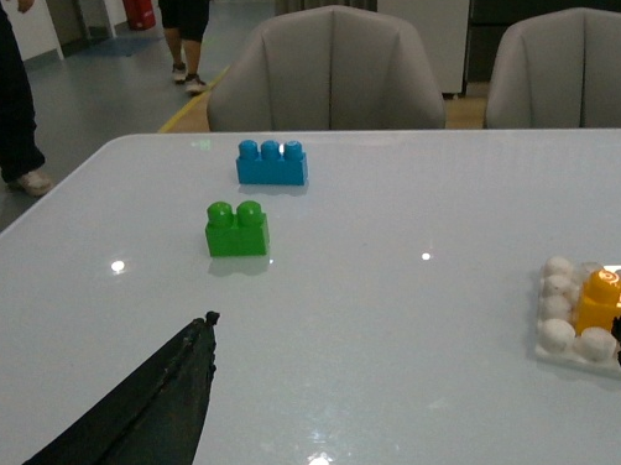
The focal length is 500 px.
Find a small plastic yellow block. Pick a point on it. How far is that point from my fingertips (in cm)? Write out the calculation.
Where the fingertips would meet: at (402, 310), depth ~ 10.2 cm
Small plastic yellow block: at (599, 304), depth ~ 41.3 cm
Ahead = object depth - fingertip depth = 41.3 - 10.2 = 31.1 cm
Right of the fingertips ~ 19.3 cm
Down from the fingertips ~ 6.1 cm
Total distance = sqrt(ahead**2 + right**2 + down**2) = sqrt(31.1**2 + 19.3**2 + 6.1**2) = 37.1 cm
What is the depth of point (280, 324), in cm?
46.5
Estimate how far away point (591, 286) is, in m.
0.416
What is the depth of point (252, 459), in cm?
34.6
